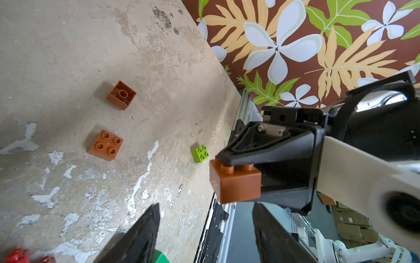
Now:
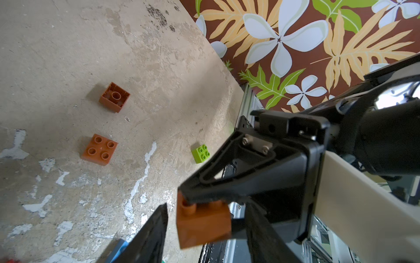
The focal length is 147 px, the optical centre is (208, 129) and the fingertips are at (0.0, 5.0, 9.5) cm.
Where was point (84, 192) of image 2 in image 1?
[90, 186]
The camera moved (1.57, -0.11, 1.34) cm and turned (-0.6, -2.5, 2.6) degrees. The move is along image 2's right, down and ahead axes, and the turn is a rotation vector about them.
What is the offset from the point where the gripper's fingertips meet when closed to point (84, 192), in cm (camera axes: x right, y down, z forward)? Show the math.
Same point in image 1: (90, 186)
Lens distortion: small
With the camera's turn undone = (90, 186) rotated by (0.6, 2.5, -2.6) degrees = (103, 187)
Disparity in x = 103 - 84 = 19 px
Pixels from centre = 103 - 208 = -105 px
Depth = (focal length × move right - pixels from centre × move ahead) / disparity = (147 × 1.57 - (-105) × 1.34) / 19 = (230.79 - (-140.7)) / 19 = 371.49 / 19 = 19.6 cm
Right of the camera ≈ -16.5 cm
Down from the camera ≈ 7.9 cm
Offset = (right, down, depth) - fingertips = (-16.5, 7.9, 19.6) - (0.0, 5.0, 9.5) = (-16.5, 2.9, 10.1) cm
Between the fingers? no
